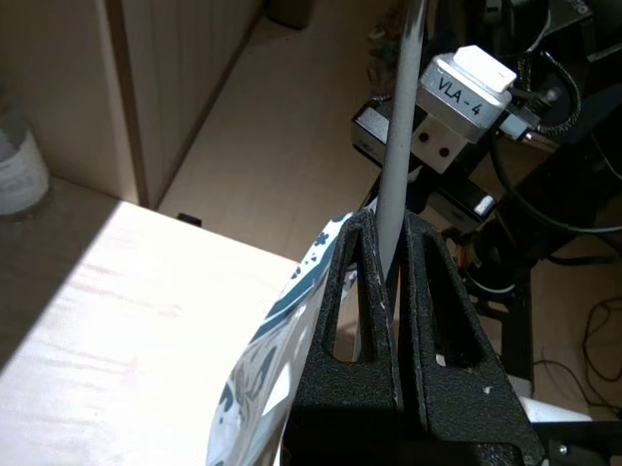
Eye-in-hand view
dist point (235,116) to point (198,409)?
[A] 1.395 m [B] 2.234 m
[A]
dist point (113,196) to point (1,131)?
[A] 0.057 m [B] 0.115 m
[B]
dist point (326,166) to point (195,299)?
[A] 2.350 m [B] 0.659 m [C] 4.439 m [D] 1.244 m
[D]
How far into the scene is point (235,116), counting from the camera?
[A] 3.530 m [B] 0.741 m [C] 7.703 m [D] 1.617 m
[D]
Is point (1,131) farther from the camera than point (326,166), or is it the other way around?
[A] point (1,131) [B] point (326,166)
[B]
